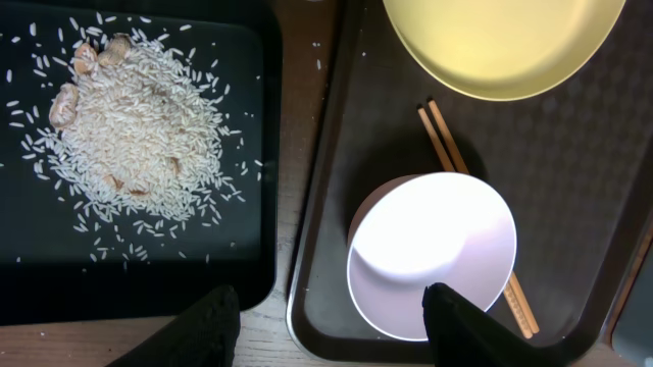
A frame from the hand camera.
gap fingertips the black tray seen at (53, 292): 21.1cm
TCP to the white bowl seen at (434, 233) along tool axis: 14.7cm
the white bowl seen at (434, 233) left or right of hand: right
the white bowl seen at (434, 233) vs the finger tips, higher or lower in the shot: higher
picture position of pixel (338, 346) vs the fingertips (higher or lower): lower
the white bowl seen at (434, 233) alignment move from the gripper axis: 8.3cm to the right; 7.8cm down
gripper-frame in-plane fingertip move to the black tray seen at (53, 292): 17.5cm to the left; 8.2cm down
